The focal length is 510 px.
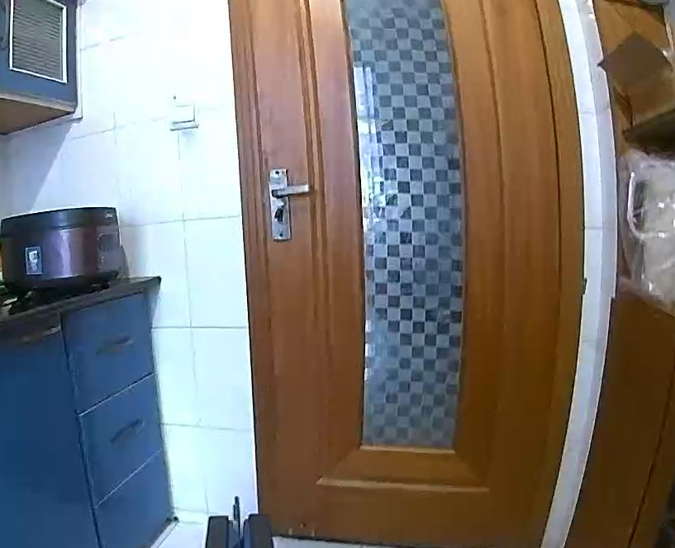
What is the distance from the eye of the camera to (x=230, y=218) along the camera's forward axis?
1.314 metres

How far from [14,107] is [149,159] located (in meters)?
0.416

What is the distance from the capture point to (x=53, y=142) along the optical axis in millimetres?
1357

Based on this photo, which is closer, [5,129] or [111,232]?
[111,232]

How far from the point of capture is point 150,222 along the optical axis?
52.99 inches

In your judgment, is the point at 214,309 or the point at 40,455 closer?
the point at 40,455

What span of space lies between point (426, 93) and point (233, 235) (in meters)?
0.624

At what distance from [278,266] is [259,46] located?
0.594 meters

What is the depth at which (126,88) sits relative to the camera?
4.315 feet

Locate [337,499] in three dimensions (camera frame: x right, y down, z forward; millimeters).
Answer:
(14, 623, 1316)

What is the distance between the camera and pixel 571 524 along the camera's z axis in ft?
3.670

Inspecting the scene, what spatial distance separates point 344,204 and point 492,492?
2.803 feet

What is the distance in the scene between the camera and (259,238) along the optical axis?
4.206 feet

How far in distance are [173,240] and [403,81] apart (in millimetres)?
744

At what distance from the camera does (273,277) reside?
4.225 feet

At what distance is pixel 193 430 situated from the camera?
1.389 meters

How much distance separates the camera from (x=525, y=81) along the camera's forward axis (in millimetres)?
1171

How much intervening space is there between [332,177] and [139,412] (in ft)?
2.647

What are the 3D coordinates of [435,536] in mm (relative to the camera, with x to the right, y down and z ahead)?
(309, 722, 1290)

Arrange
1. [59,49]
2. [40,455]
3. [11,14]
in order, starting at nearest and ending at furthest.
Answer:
1. [40,455]
2. [11,14]
3. [59,49]

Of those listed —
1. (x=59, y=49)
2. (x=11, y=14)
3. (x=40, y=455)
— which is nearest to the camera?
(x=40, y=455)

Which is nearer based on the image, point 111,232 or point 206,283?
point 111,232

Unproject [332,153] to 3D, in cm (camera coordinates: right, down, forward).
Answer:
(-0.3, -30.2, 124.1)
